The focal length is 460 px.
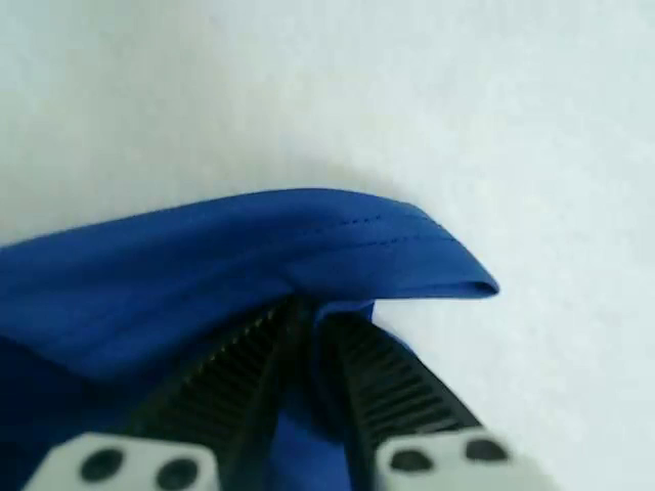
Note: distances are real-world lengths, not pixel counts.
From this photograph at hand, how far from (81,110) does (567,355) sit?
0.489 feet

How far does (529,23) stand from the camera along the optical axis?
0.14 metres

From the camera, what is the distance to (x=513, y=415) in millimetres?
131

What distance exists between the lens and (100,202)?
12.0 cm

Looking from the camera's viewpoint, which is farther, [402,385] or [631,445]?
[631,445]

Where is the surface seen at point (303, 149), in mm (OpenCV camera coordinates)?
(-9, -26, 127)

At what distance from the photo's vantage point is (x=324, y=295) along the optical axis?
0.404 ft

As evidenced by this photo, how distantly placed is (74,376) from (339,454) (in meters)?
0.07

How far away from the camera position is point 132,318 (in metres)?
0.12

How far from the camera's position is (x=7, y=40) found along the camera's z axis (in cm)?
12.0

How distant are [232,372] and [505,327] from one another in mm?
77

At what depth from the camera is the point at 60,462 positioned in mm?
70

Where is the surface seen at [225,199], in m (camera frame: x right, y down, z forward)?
(-0.029, -0.012, 0.120)

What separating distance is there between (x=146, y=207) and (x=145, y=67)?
38mm

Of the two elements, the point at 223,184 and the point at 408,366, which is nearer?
the point at 408,366

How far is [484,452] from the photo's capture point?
7.6cm

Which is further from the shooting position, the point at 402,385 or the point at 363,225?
the point at 363,225
